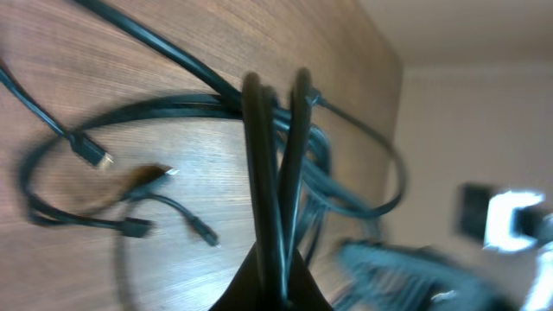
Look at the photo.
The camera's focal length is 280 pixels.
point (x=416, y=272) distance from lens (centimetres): 18
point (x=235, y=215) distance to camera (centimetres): 35
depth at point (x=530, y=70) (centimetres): 67
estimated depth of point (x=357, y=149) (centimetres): 63
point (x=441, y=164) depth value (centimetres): 78
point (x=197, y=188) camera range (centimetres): 30
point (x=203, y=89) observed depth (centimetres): 29
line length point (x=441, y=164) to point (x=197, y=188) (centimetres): 73
